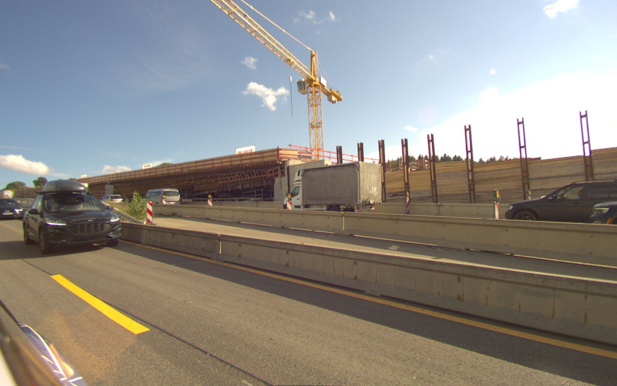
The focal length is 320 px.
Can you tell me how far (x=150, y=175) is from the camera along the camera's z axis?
1974 inches

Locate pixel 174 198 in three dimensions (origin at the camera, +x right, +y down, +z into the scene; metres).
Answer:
(-11.60, 0.55, 28.90)

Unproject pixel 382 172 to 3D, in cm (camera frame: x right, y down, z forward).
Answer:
(456, -111, 1855)

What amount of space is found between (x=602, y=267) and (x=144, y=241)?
445 inches

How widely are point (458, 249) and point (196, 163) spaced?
38.9 meters

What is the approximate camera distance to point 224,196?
43043mm

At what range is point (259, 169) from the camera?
37216 millimetres

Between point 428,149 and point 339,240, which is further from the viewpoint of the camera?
point 428,149

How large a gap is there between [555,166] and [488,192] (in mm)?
3757

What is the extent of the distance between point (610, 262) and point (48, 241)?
42.2ft

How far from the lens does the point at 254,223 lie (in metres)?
15.9

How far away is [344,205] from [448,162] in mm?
8971

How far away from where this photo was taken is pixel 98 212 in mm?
9812

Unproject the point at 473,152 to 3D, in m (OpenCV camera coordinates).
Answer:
(11.63, -2.61, 22.02)

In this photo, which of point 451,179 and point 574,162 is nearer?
point 574,162

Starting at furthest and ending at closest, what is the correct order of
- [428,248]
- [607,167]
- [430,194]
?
[430,194], [607,167], [428,248]

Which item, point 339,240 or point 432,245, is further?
point 339,240

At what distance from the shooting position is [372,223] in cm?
1046

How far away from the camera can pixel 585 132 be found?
1815 cm

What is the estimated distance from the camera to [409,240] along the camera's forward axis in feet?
30.5

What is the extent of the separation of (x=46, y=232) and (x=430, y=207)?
60.8ft

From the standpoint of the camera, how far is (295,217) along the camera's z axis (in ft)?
44.6

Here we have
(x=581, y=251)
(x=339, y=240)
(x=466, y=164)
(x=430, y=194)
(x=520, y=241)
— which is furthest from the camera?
(x=430, y=194)
